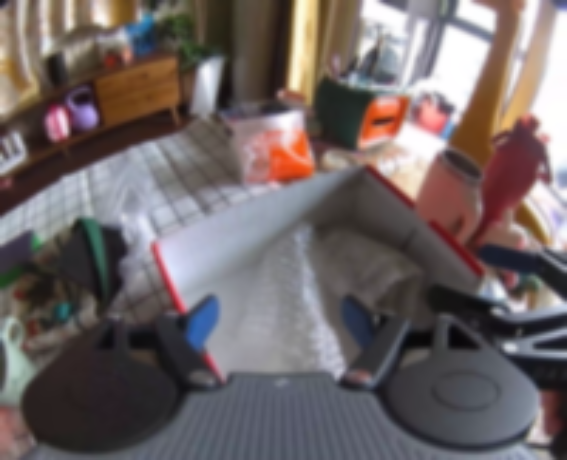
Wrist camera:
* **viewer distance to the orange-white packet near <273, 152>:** 404 mm
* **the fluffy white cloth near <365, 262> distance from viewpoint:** 294 mm
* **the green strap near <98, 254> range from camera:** 220 mm
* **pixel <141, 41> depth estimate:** 1183 mm
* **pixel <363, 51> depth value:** 1451 mm
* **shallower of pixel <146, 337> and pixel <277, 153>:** pixel <146, 337>
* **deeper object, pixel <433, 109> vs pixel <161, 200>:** pixel <433, 109>
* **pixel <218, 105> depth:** 1689 mm
